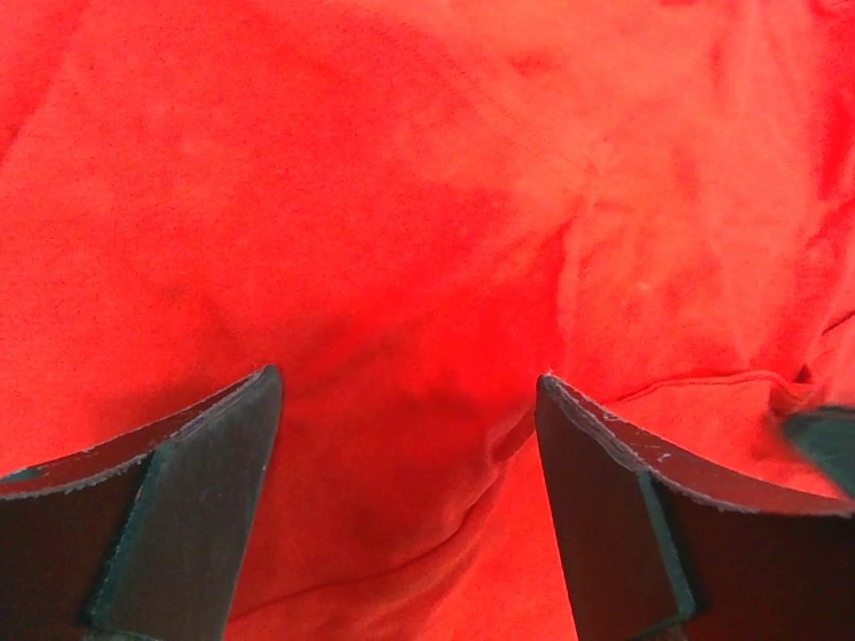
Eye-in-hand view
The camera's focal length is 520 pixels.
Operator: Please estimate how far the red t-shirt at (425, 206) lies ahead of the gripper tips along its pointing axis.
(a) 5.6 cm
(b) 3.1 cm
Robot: a
